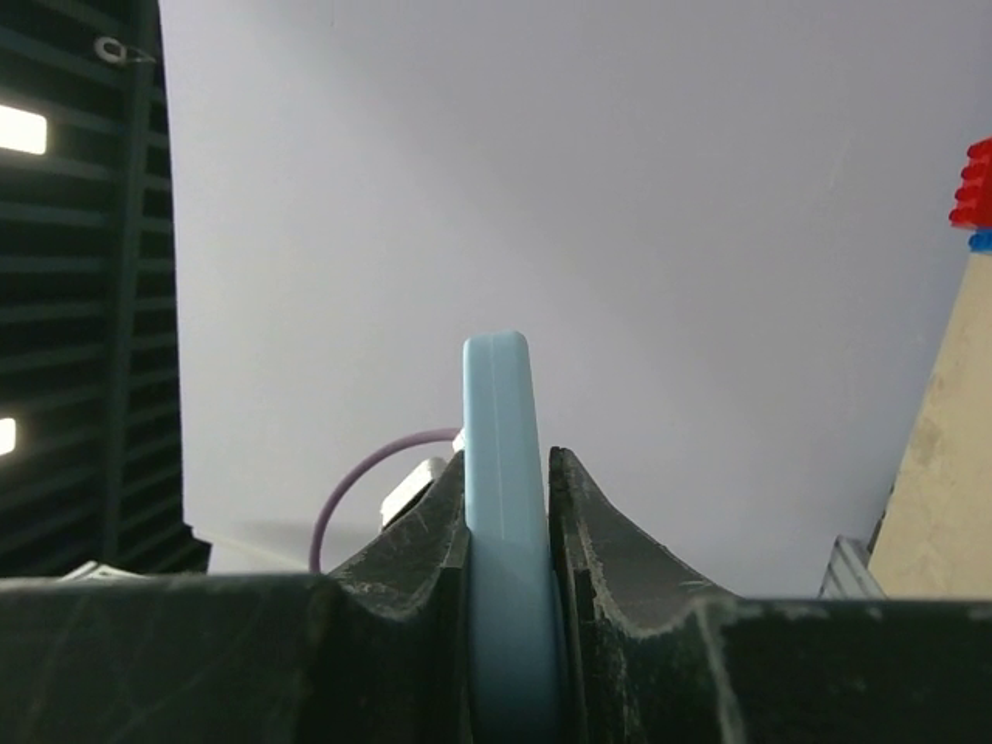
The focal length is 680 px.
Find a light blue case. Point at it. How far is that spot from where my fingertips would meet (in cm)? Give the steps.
Where the fingertips would meet: at (518, 500), depth ≈ 14.8 cm
Light blue case: at (512, 588), depth ≈ 9.5 cm
Ahead = object depth - fingertip depth = 9.5 - 14.8 = -5.3 cm
Right of the fingertips ≈ 0.0 cm
Down from the fingertips ≈ 0.3 cm
Straight-line distance = √(ahead² + right² + down²) = √((-5.3)² + 0.0² + 0.3²) = 5.3 cm
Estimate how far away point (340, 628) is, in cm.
4.2
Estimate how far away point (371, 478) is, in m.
0.936
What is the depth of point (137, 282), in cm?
249.7
